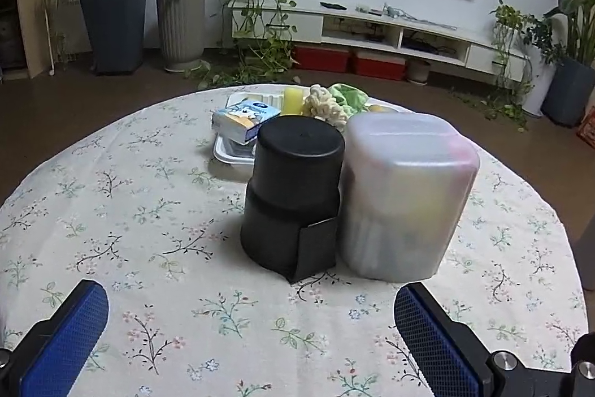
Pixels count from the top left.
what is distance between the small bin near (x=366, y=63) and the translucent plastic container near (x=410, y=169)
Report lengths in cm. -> about 204.2 cm
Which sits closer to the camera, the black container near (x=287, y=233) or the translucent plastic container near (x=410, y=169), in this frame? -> the translucent plastic container
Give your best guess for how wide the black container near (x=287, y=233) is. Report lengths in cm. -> about 7.7 cm
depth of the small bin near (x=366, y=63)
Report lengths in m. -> about 2.019 m
